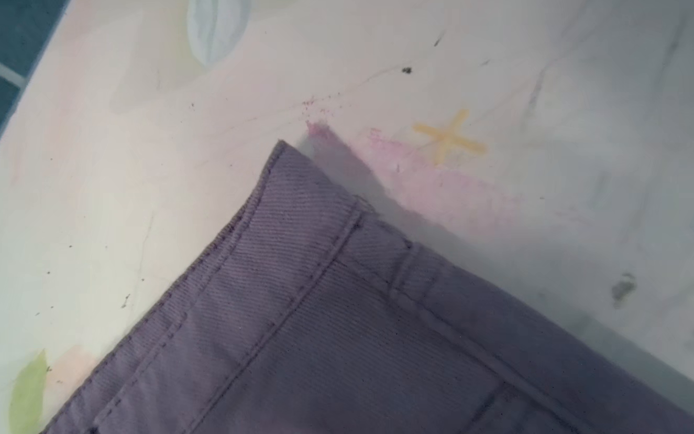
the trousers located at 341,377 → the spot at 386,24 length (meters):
0.114
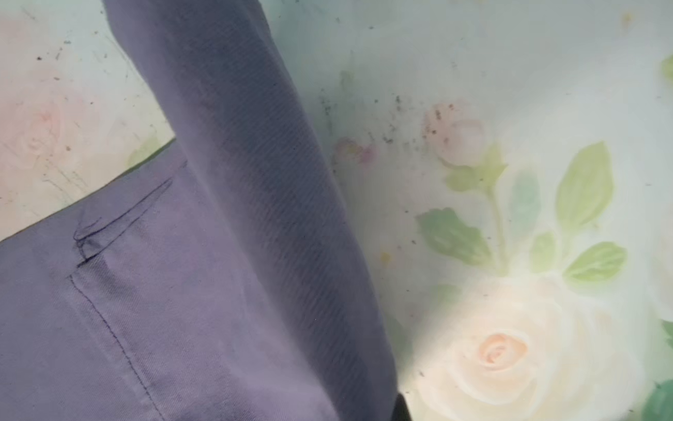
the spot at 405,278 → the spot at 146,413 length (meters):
0.199
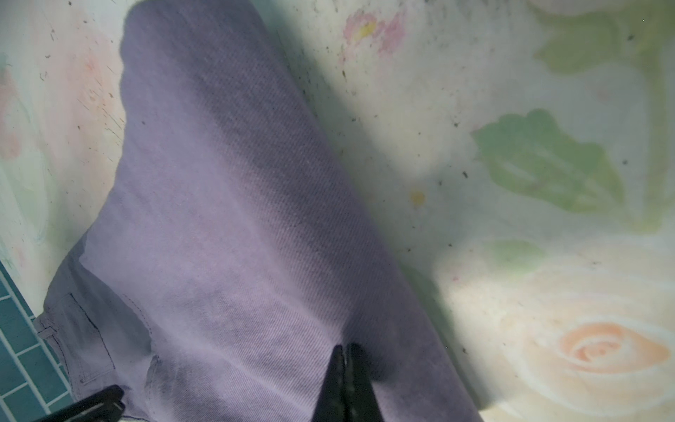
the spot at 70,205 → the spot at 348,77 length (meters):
0.371
